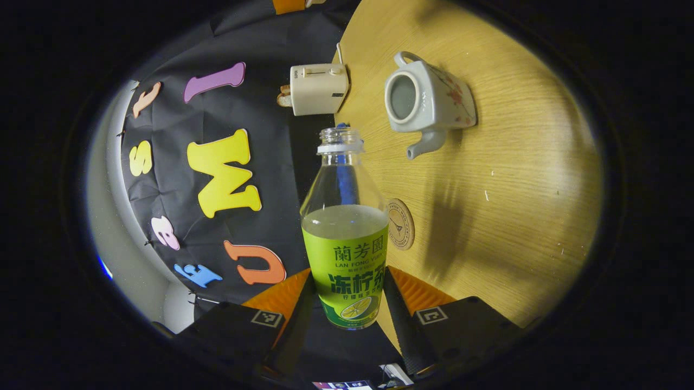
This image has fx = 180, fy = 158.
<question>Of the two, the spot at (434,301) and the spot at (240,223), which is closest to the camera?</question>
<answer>spot at (434,301)</answer>
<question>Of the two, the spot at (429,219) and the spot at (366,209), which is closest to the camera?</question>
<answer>spot at (366,209)</answer>
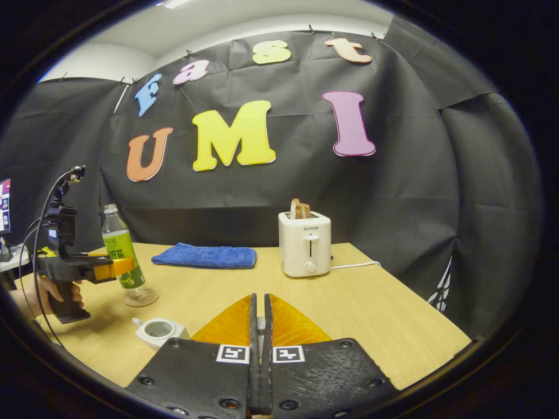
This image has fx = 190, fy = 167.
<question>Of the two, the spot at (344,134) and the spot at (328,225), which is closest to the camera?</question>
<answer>spot at (328,225)</answer>
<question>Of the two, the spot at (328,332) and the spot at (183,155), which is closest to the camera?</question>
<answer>spot at (328,332)</answer>
